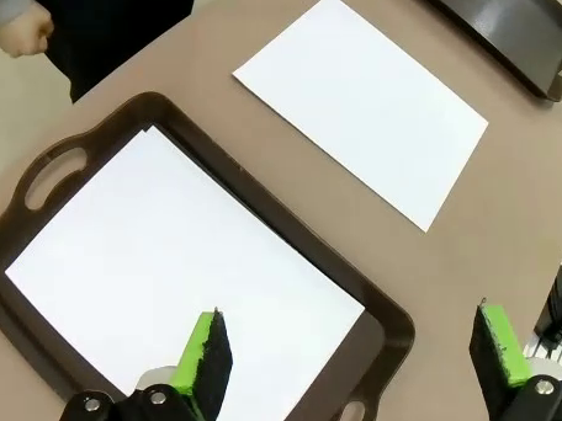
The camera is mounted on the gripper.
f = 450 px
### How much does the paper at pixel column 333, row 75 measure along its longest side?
About 0.293 meters.

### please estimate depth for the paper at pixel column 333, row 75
About 0.553 meters.

